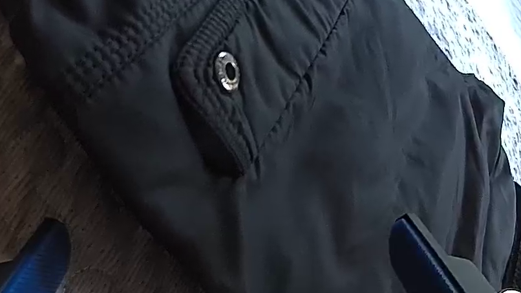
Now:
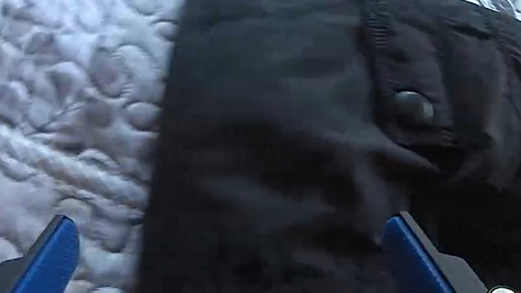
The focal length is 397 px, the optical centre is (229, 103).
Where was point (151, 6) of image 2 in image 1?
hidden
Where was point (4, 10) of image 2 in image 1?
hidden
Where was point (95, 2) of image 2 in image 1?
hidden
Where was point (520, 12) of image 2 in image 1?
out of view
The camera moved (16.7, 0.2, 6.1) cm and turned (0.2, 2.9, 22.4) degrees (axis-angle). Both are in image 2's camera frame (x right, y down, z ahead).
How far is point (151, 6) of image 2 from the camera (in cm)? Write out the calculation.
Same point in image 1: hidden, so can't triangulate
Estimated depth ≈ 26.3 cm
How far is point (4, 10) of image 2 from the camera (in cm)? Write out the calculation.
Same point in image 1: hidden, so can't triangulate
Estimated depth ≈ 20.3 cm
